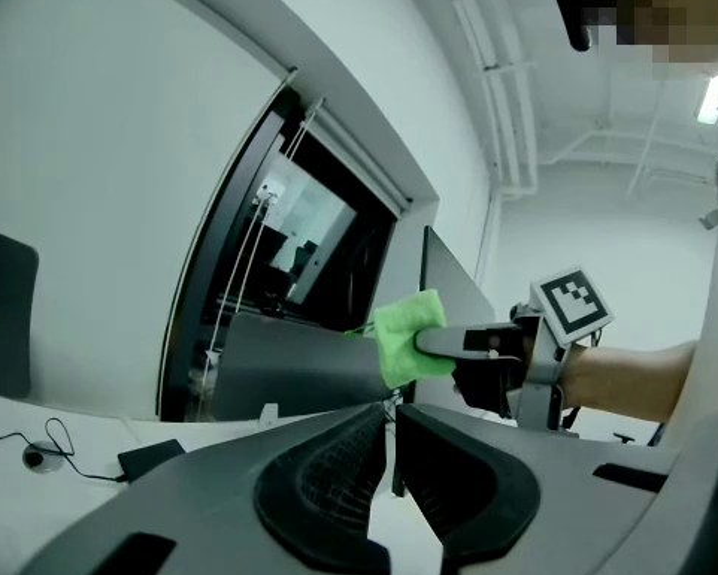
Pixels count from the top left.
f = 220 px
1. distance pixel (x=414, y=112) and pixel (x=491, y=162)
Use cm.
148.9 cm
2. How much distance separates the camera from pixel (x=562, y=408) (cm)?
14.1 cm
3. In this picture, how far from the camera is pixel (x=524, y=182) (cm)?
183.2 cm
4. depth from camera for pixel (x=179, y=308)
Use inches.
22.3 in
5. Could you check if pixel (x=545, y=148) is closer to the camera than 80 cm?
no
